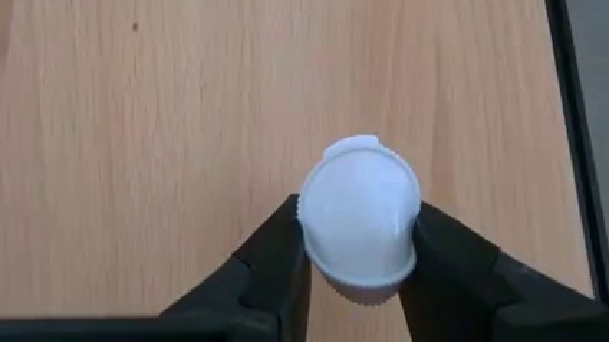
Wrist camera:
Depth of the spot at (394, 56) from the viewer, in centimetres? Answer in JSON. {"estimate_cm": 15.8}
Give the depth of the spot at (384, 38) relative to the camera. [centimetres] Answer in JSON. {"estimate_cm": 15.9}
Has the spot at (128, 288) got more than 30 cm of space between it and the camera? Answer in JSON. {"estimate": false}
